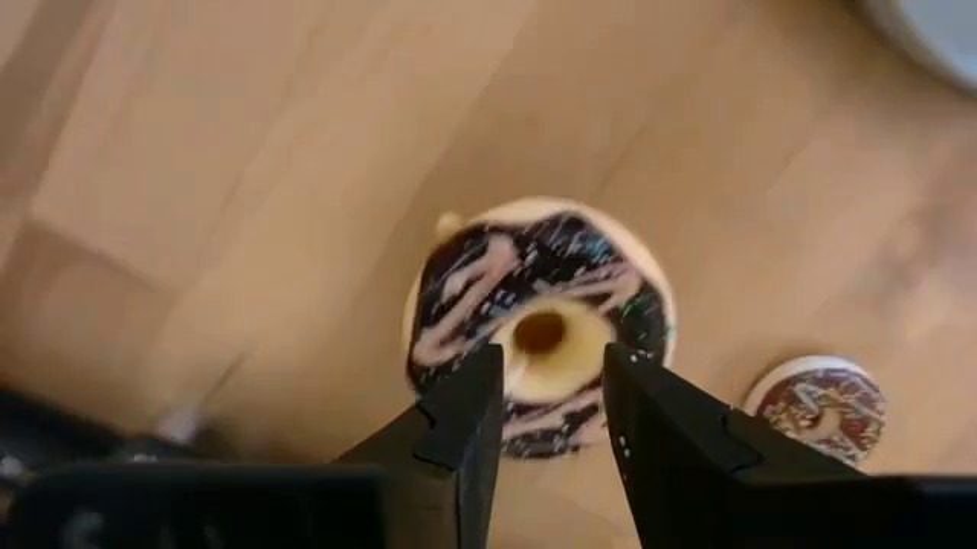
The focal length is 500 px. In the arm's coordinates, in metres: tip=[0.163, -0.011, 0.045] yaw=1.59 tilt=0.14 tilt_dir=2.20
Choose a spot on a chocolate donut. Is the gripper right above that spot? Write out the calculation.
Chocolate donut: at (538, 324)
Where the gripper would land: (521, 326)
Error right in the picture ≈ 0.007 m
Error up in the picture ≈ -0.004 m
Picture right, in the arm's axes = (cos(yaw), sin(yaw)) = (cos(1.59), sin(1.59)) = (-0.019, 1.000)
Picture up, in the arm's axes = (-sin(yaw), cos(yaw)) = (-1.000, -0.019)
Move = error right * picture right + error up * picture up = 0.007 * (-0.019, 1.000) + (-0.004) * (-1.000, -0.019) = (0.004, 0.007) m
Target = tip + move = (0.163, -0.011) + (0.004, 0.007) = (0.167, -0.004) m
Length of the move = sqrt(0.004^2 + 0.007^2) = 0.008 m
Lined up (within 0.02 m)? 0.008 < 0.02, so yes
